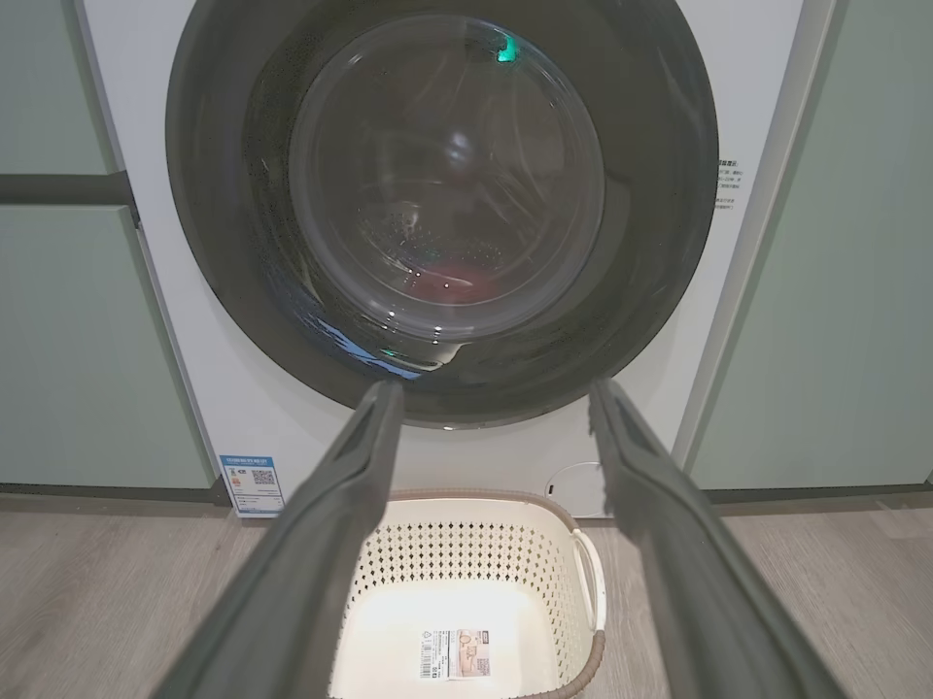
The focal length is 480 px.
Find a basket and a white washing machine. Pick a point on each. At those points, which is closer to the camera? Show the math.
Basket: at (478, 561), depth ≈ 61.6 cm
White washing machine: at (444, 176), depth ≈ 47.0 cm
Comparison: 47.0 < 61.6
Closer: white washing machine
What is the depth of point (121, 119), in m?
0.403
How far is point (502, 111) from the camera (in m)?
0.436
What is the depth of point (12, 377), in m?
0.540
